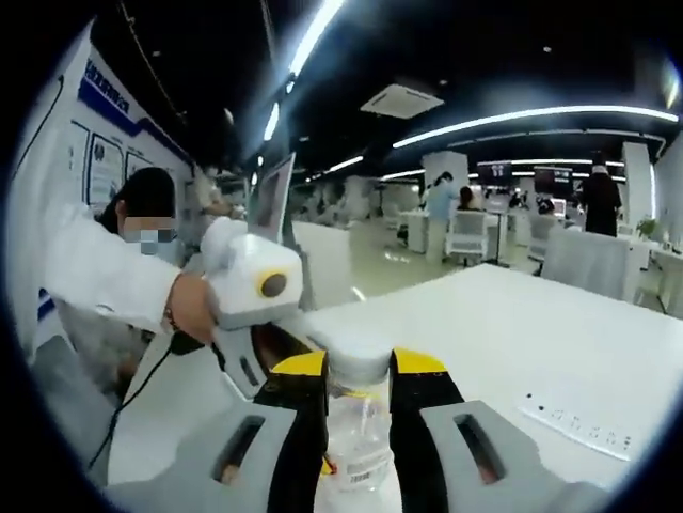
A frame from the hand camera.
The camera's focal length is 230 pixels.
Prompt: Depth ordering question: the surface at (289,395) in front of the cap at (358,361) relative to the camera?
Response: Yes.

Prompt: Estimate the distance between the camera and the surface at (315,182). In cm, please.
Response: 489.7 cm.

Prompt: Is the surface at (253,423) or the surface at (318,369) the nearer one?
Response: The surface at (253,423).

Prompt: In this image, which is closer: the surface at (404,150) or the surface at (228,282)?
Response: The surface at (228,282).

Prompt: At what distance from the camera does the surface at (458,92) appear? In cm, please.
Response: 246.4 cm.

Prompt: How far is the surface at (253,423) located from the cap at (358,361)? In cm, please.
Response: 5.9 cm.

